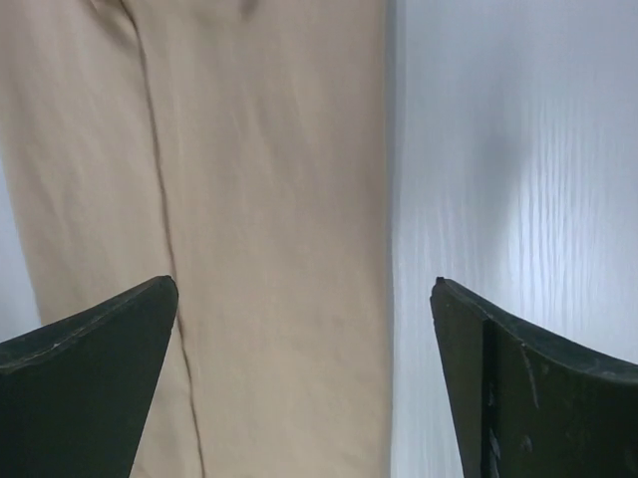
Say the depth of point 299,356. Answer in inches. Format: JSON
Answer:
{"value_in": 10.1}
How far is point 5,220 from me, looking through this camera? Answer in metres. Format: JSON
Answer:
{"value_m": 0.313}
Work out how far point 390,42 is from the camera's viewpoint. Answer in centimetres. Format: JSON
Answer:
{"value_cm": 19.9}
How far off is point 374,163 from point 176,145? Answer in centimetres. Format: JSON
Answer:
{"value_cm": 11.7}
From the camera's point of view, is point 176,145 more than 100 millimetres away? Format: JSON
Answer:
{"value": true}
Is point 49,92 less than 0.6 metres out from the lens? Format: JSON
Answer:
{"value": true}
